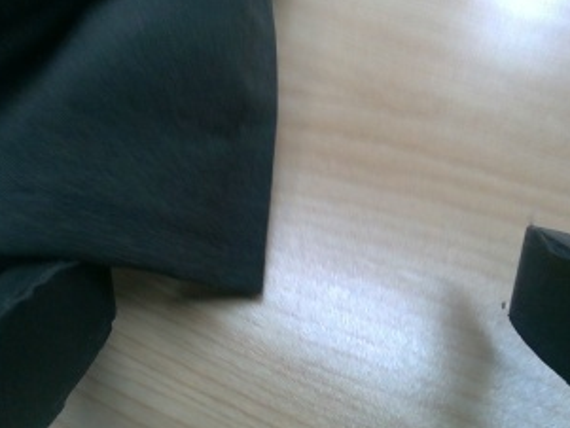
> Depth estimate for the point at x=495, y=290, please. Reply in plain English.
The point at x=495, y=290 sits about 114 mm away.
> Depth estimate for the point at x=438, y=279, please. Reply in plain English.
The point at x=438, y=279 sits about 116 mm away.
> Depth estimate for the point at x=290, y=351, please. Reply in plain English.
The point at x=290, y=351 sits about 108 mm away.
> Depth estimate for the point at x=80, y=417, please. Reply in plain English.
The point at x=80, y=417 sits about 102 mm away.
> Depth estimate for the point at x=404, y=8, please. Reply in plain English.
The point at x=404, y=8 sits about 164 mm away.
